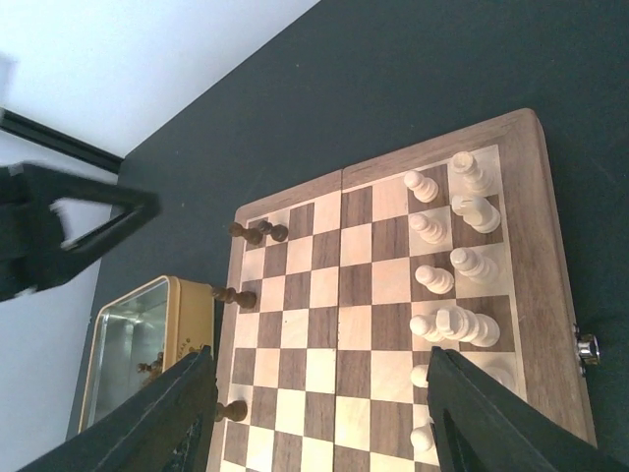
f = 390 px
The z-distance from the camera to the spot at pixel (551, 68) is 25.4 cm.
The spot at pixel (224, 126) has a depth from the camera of 53.3 cm.
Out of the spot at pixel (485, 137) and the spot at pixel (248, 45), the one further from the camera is the spot at pixel (248, 45).
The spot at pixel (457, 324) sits 17.7 cm from the camera.
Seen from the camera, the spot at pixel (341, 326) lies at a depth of 27.9 cm.
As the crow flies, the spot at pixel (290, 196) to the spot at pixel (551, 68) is 22.0 cm.
